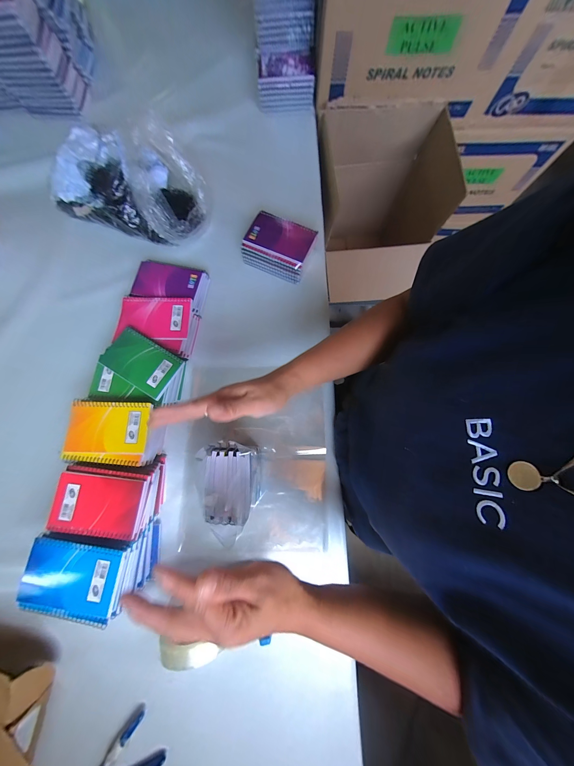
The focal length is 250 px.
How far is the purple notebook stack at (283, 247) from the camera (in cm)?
51.7
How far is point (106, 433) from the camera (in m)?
0.400
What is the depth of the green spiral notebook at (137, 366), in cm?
44.5
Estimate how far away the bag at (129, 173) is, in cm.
50.0
